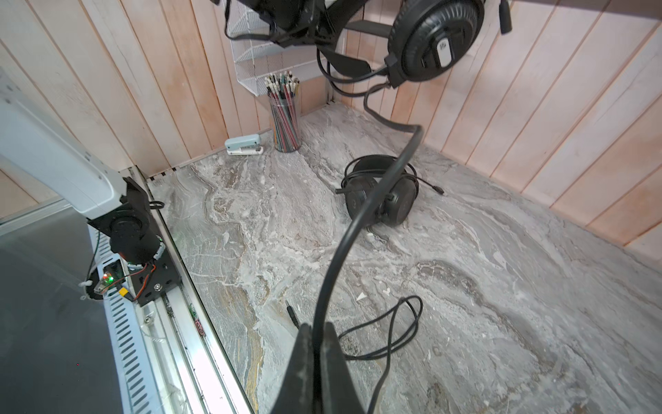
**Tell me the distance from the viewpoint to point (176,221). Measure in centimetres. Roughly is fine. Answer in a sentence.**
In camera coordinates, point (176,221) has a depth of 52 centimetres.

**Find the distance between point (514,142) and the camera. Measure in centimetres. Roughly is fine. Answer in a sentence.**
Along the camera's viewing axis, point (514,142) is 58 centimetres out.

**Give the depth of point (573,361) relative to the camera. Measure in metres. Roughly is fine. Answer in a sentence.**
From where the picture was taken, point (573,361) is about 0.35 metres away.

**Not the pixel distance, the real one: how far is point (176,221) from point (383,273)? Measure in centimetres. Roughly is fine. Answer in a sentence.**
Measured in 3D, the distance from point (176,221) to point (383,273) is 46 centimetres.

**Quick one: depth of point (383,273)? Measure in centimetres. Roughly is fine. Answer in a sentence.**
The z-distance from the camera to point (383,273) is 44 centimetres.

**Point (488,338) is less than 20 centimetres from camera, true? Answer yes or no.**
no

